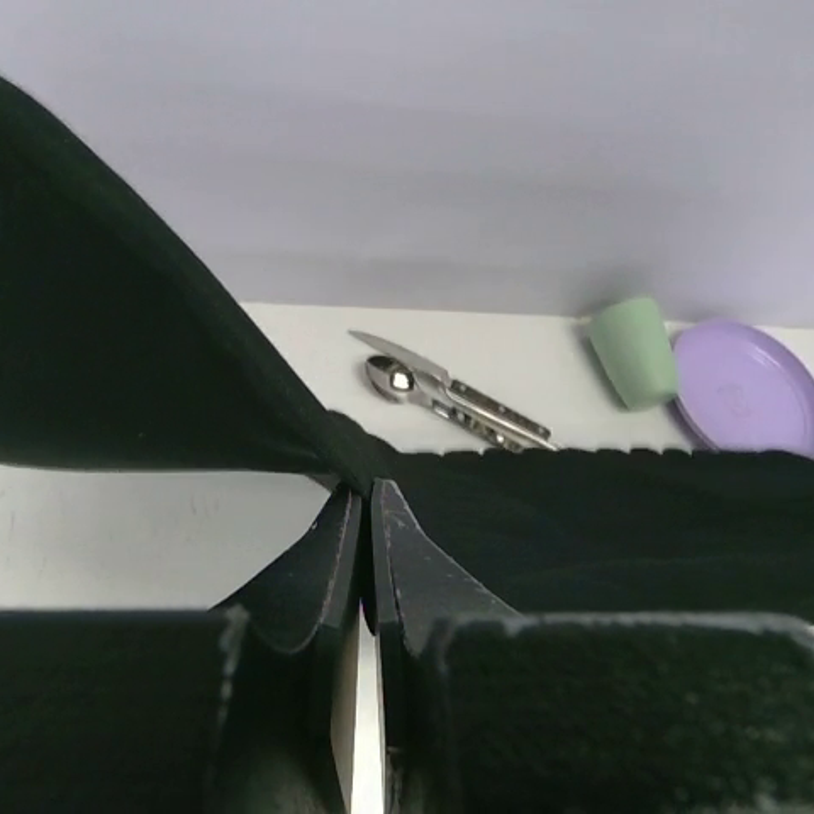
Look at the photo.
1. would the green cup located at [628, 331] be more than 3 centimetres across
Yes or no?
Yes
2. From where this photo was taken, how far away is the purple plate located at [748, 397] (cm)? Round it. Just the number.
77
3. Longest side of the green cup located at [628, 331] — how long (cm)? Round it. Just the number.
11
